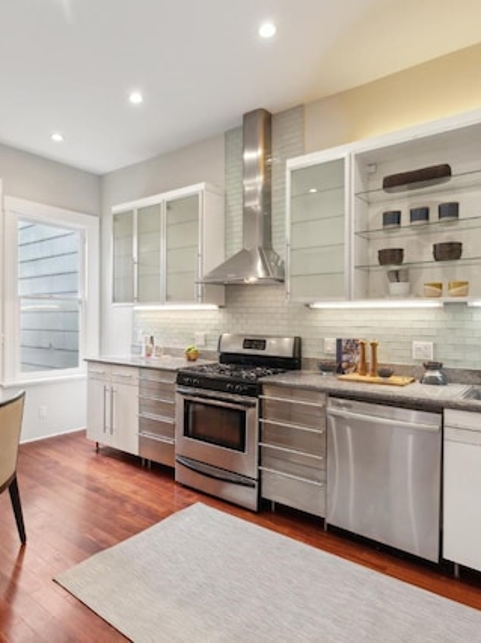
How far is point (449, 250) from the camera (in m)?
2.738
